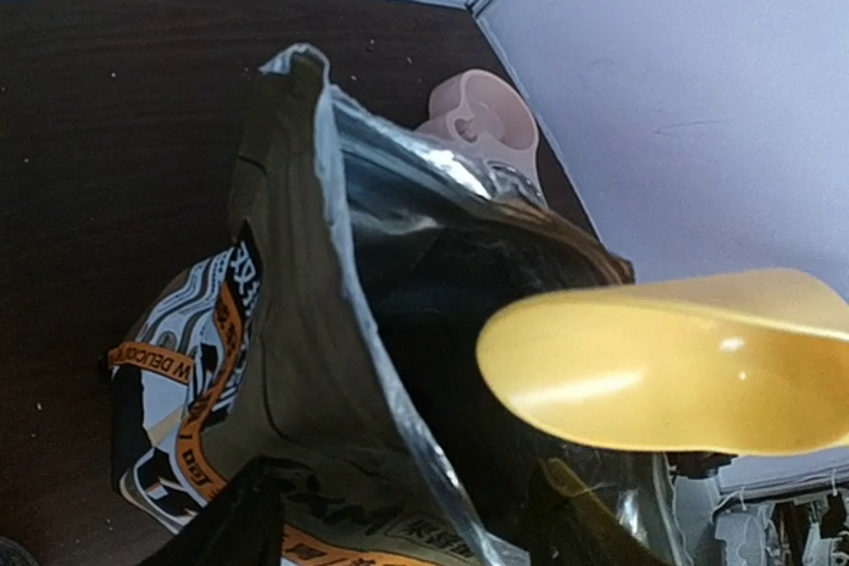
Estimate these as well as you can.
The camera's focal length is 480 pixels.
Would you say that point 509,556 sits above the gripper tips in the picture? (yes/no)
no
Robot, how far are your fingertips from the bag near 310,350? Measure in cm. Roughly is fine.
roughly 4 cm
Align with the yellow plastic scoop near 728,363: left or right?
right
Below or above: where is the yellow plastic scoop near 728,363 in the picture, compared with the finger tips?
above
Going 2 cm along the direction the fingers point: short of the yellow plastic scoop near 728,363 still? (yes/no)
no
